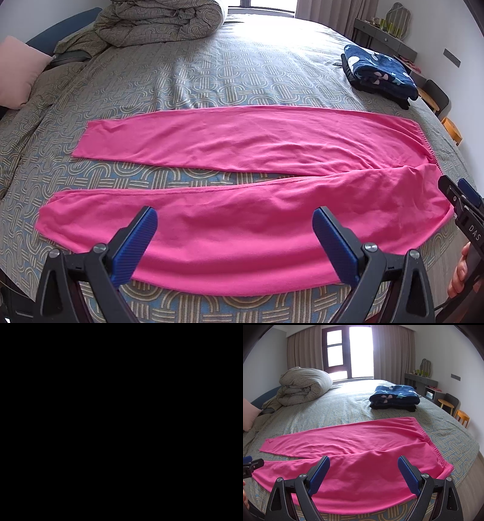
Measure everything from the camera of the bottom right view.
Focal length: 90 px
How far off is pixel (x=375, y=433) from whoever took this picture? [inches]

~13.7 inches

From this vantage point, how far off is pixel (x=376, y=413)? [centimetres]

~47.2 centimetres

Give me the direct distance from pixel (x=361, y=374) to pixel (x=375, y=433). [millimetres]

~2373 millimetres

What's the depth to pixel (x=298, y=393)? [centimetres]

~75.8 centimetres

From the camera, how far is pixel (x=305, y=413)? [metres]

~0.576 metres

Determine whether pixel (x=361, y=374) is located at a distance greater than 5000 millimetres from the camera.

no

